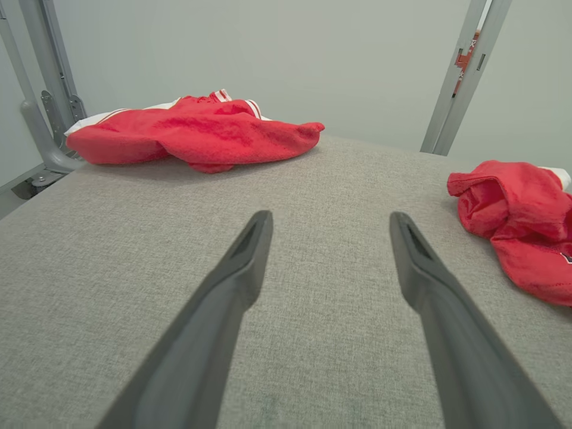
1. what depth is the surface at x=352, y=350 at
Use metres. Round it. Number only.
0.18
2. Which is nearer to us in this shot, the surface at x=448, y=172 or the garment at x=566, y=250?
garment at x=566, y=250
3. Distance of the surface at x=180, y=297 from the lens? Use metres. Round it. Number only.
0.21
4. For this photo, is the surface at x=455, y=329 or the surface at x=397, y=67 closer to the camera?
surface at x=455, y=329
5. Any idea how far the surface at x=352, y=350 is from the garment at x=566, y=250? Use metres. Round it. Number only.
0.22
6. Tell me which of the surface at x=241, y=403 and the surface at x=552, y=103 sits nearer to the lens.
surface at x=241, y=403
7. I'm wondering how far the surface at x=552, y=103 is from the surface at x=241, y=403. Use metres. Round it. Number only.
0.85
